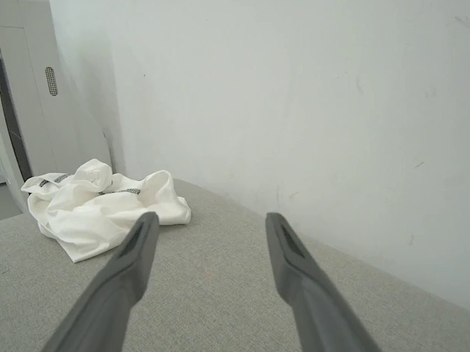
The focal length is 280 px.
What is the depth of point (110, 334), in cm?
6.9
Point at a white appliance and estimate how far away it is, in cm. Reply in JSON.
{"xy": [47, 137], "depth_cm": 91.7}
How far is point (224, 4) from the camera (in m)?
0.587
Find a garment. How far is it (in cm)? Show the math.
Pixel: (84, 212)
Edges: (38, 225), (172, 178)
Apparent size = √((172 − 38)² + (225 − 178)²) = 142 px
True size ≈ 19.6 cm
Depth = focal length × true size ÷ apparent size = 280 × 19.6 ÷ 142 = 38.6 cm
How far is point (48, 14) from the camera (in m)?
0.800
